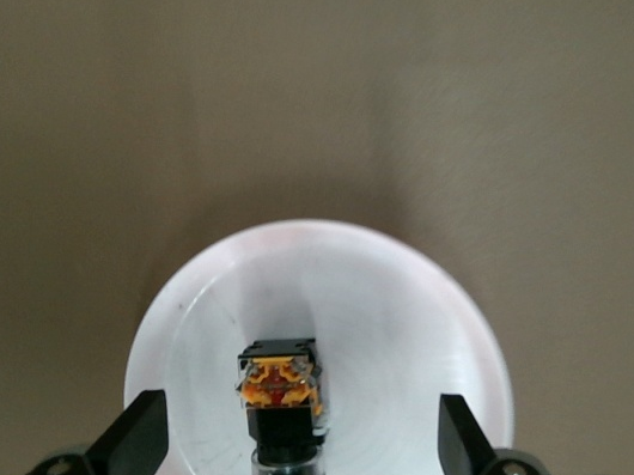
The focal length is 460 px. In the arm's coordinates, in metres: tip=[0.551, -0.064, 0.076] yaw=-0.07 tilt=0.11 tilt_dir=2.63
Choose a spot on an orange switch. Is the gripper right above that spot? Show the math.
Orange switch: pixel (281, 408)
Spot straight below the gripper: (329, 344)
Error right in the image ≈ -0.020 m
Error up in the image ≈ -0.021 m
Image right, in the arm's axes = (cos(yaw), sin(yaw)) = (cos(-0.07), sin(-0.07)) = (0.998, -0.070)
Image up, in the arm's axes = (-sin(yaw), cos(yaw)) = (0.070, 0.998)
Move = error right * image right + error up * image up = -0.020 * (0.998, -0.070) + (-0.021) * (0.070, 0.998) = (-0.021, -0.020) m
New position = tip + move = (0.551, -0.064) + (-0.021, -0.020) = (0.530, -0.084) m
Distance to move = sqrt((-0.021)^2 + (-0.020)^2) = 0.029 m
Lined up (within 0.02 m)? 0.029 >= 0.02, so no
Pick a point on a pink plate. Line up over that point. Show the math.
Pink plate: pixel (432, 306)
Spot straight below the gripper: (329, 344)
Error right in the image ≈ 0.051 m
Error up in the image ≈ 0.021 m
Image right, in the arm's axes = (cos(yaw), sin(yaw)) = (cos(-0.07), sin(-0.07)) = (0.998, -0.070)
Image up, in the arm's axes = (-sin(yaw), cos(yaw)) = (0.070, 0.998)
Move = error right * image right + error up * image up = 0.051 * (0.998, -0.070) + 0.021 * (0.070, 0.998) = (0.052, 0.017) m
New position = tip + move = (0.551, -0.064) + (0.052, 0.017) = (0.603, -0.047) m
Distance to move = sqrt(0.052^2 + 0.017^2) = 0.055 m
Lined up before the move (within 0.02 m)? 0.055 >= 0.02, so no
